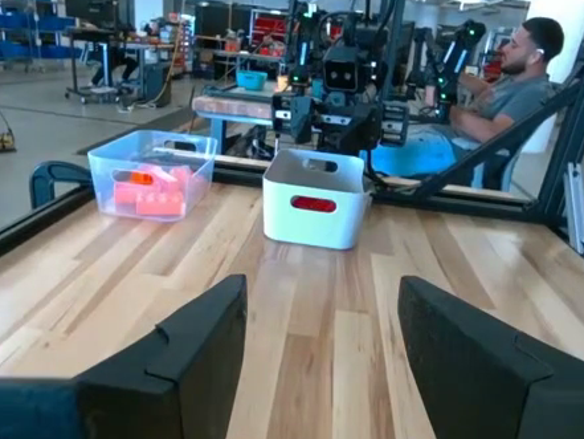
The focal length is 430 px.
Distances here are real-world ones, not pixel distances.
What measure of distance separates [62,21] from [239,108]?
3516 millimetres

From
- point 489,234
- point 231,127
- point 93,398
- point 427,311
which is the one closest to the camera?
point 93,398

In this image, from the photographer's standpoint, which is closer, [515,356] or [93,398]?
[93,398]

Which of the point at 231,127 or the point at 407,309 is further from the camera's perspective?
the point at 231,127

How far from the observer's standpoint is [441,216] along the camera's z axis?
0.714 metres

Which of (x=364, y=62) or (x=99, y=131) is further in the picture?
(x=99, y=131)

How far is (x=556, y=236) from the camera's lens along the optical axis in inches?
26.82

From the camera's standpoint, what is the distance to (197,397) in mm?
62

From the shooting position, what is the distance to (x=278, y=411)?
306 millimetres

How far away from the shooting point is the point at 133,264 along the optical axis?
47.0cm

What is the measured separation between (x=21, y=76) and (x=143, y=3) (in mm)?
1987

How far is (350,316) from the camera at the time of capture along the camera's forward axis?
0.424 meters

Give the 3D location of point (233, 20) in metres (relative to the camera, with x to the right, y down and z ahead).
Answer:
(-0.570, -1.944, 4.196)

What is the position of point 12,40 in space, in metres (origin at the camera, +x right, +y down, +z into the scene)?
(-2.669, -1.708, 4.066)

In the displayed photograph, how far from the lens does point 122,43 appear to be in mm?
4281

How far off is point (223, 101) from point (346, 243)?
4.405ft

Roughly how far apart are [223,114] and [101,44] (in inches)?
133.46

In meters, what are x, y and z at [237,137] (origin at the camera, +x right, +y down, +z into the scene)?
(-0.263, -0.398, 2.086)

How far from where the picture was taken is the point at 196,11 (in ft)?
13.901

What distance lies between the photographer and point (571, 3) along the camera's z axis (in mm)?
3253

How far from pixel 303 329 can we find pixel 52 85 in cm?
583.2

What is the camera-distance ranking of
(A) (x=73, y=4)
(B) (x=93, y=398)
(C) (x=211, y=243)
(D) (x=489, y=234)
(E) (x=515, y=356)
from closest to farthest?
(B) (x=93, y=398)
(E) (x=515, y=356)
(C) (x=211, y=243)
(D) (x=489, y=234)
(A) (x=73, y=4)

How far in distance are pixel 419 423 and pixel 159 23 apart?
4684 millimetres
